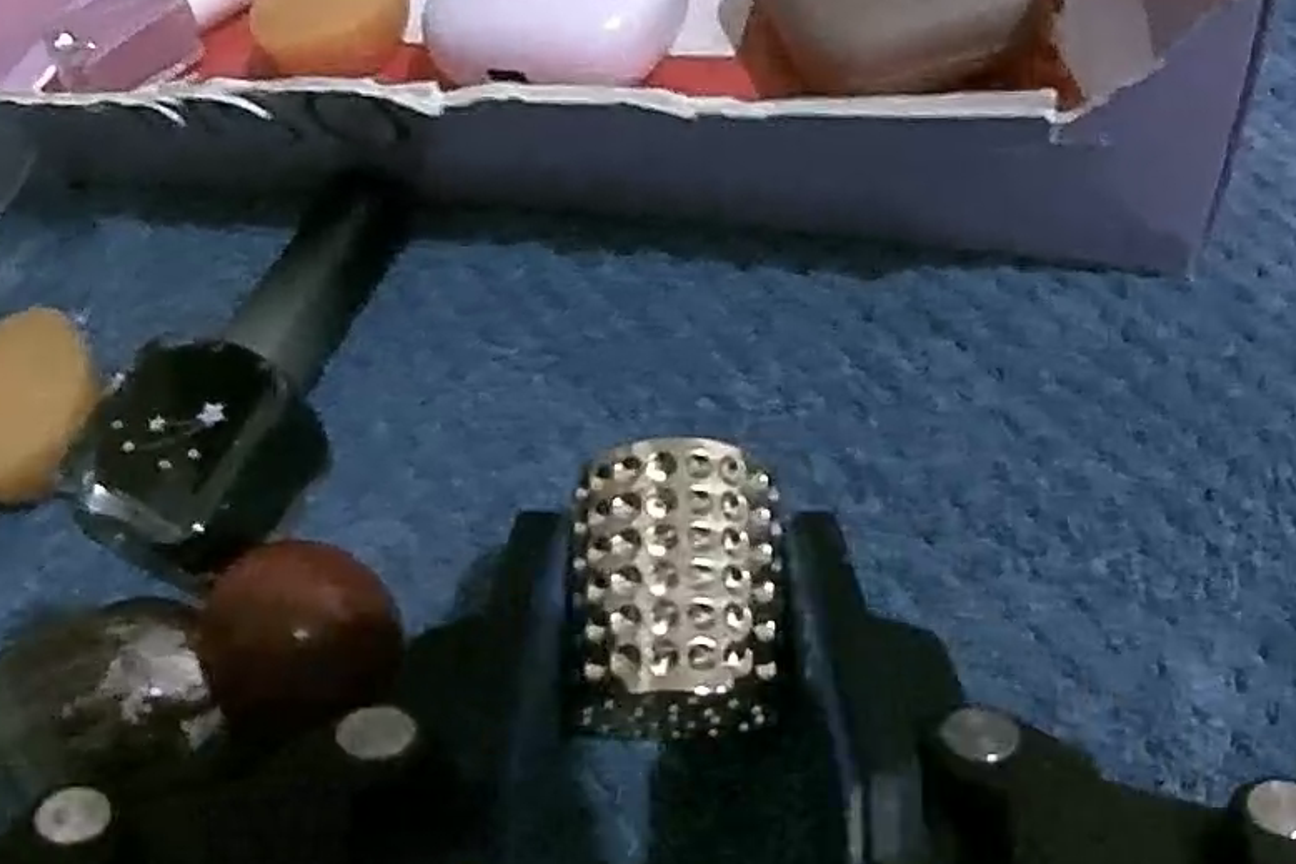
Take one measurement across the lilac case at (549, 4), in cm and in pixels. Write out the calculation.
Physical size: about 5.5 cm
Edges: (418, 4), (692, 4)
Apparent size = 692 - 418 = 274 px
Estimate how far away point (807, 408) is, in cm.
14.8
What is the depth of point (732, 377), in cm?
15.3
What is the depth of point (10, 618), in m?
0.139
